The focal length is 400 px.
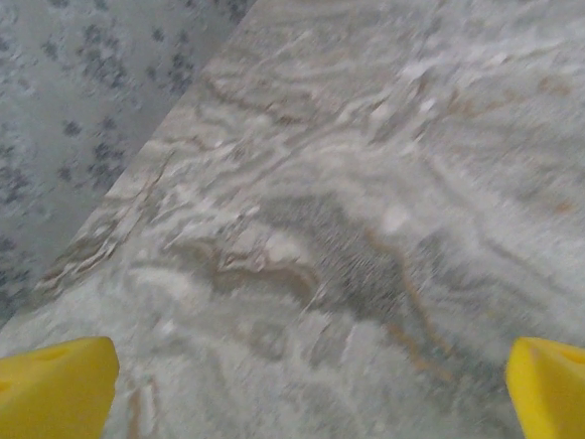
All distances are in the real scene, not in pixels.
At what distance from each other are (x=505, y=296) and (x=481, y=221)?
35 mm

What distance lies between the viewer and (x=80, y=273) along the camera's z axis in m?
0.220

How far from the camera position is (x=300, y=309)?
16.7cm

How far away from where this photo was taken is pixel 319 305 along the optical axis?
0.165 m

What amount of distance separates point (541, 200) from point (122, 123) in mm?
301

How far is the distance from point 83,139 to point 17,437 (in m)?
0.272

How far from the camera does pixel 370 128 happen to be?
8.49 inches

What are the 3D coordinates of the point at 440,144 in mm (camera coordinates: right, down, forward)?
(74, -38, 195)

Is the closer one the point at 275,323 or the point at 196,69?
the point at 275,323

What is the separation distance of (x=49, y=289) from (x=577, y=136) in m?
0.277

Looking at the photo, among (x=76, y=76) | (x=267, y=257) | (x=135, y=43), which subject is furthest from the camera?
(x=135, y=43)

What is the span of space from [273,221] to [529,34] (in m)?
0.182

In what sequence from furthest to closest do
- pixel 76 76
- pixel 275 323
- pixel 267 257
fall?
pixel 76 76
pixel 267 257
pixel 275 323

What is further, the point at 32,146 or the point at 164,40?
the point at 164,40

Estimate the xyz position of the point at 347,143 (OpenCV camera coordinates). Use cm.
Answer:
(3.0, -4.1, 21.4)

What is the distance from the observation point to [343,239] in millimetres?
181

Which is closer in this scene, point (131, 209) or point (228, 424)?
point (228, 424)

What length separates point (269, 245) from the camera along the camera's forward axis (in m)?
0.191

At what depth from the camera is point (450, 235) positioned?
16.6 cm

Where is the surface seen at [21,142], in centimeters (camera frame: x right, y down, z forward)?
(-17.6, -5.0, 25.9)

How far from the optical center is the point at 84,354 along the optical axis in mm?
84

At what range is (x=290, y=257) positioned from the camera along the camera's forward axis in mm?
183

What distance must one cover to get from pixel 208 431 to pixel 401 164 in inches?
5.70
